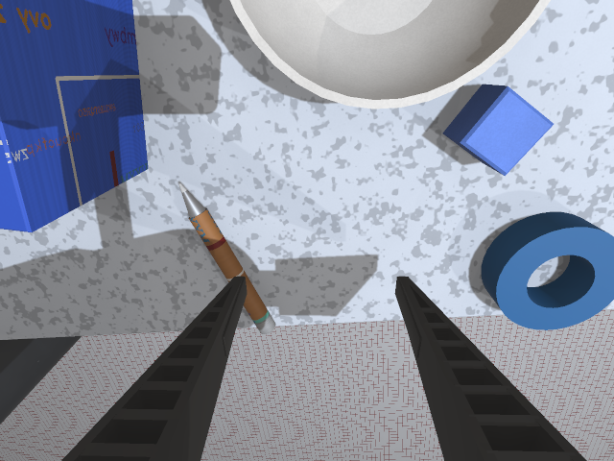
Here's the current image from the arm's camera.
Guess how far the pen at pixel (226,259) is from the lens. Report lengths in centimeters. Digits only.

18.5

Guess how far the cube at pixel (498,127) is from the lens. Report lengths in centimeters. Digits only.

13.4

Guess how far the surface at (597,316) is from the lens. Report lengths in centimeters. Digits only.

92.7

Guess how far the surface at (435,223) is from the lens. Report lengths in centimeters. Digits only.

18.0

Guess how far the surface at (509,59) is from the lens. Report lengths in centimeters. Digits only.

14.6

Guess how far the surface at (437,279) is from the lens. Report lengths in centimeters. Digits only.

19.5

